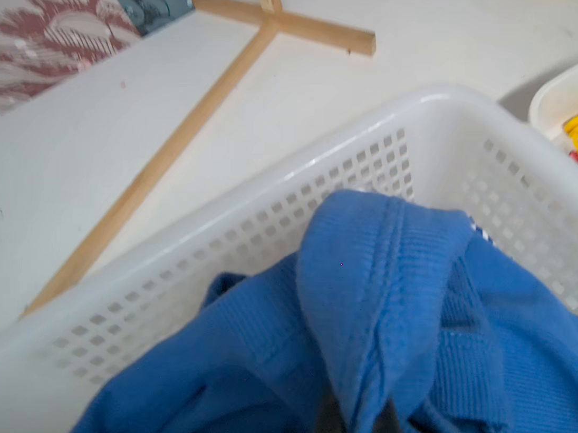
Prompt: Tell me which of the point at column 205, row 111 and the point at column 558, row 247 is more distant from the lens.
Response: It's the point at column 205, row 111.

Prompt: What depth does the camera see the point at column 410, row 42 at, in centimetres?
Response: 38.3 cm, roughly.

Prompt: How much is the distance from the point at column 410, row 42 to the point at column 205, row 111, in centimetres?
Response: Looks like 24.4 cm.

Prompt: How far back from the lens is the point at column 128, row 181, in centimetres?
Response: Roughly 39.1 cm.

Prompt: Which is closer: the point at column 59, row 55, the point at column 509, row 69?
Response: That's the point at column 509, row 69.

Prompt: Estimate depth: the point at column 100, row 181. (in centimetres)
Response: I'd say 40.1 cm.

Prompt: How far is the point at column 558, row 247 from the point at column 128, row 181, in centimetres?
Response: 37.9 cm or so.

